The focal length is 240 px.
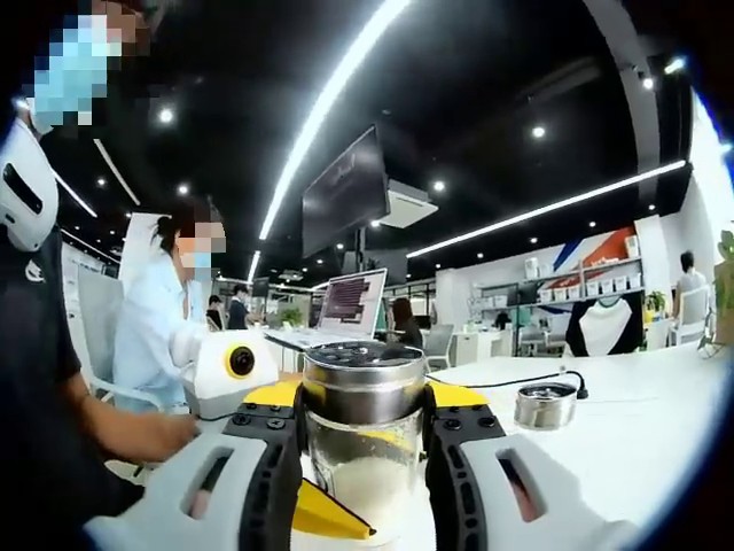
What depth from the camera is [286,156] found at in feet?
9.512

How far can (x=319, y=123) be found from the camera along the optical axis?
1785 millimetres

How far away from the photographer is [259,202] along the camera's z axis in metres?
4.025

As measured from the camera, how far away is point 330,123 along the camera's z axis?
2400mm

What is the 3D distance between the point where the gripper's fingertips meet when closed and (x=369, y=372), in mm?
51

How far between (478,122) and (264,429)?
303.3 cm

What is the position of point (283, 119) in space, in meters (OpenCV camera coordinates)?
(-0.920, -1.778, 2.254)

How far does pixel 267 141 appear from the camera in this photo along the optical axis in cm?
259.0

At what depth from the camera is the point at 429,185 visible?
3.488 meters

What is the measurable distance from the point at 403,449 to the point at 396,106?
2785mm

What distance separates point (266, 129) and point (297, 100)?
612 mm

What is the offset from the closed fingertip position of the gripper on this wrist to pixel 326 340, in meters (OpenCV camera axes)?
(-0.127, 0.143, 0.586)

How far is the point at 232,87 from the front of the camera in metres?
1.662

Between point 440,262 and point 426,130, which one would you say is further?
point 440,262

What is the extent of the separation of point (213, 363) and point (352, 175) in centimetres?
80.3

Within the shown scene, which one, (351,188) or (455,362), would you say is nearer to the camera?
(351,188)

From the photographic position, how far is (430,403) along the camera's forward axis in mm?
90

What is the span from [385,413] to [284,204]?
14.946 ft

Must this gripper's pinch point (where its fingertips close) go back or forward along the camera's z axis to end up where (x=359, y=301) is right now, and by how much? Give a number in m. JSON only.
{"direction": "forward", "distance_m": 0.721}

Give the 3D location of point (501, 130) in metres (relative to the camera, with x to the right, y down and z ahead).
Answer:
(1.622, -1.708, 2.139)

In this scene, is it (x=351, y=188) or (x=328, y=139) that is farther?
(x=328, y=139)

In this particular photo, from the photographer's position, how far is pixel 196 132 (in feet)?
7.132

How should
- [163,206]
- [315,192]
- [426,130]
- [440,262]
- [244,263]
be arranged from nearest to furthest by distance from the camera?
[315,192] < [426,130] < [163,206] < [440,262] < [244,263]

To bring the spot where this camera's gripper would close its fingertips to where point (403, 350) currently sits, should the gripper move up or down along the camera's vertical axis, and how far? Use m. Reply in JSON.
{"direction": "up", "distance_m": 0.020}

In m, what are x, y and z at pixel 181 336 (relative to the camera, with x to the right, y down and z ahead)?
(-0.138, 0.047, 0.141)

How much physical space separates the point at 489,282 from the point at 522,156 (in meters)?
3.236

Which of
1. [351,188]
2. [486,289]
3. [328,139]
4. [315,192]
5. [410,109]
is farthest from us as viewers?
[486,289]
